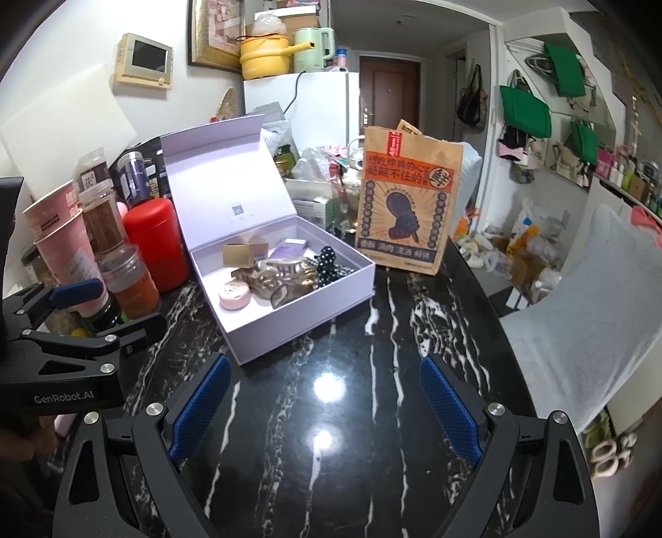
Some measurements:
(1) From the camera, how far is pixel (457, 366) in millimeters? Roughly is fine.
Solution: That's 279 mm.
(2) What's the depth to pixel (297, 115) in millimeters? Roughly is fine.
Solution: About 927 mm.
(3) Please estimate how far pixel (524, 220) lies from pixel (500, 244). (in millimeters) Roughly is fine.
Solution: It's about 323 mm.
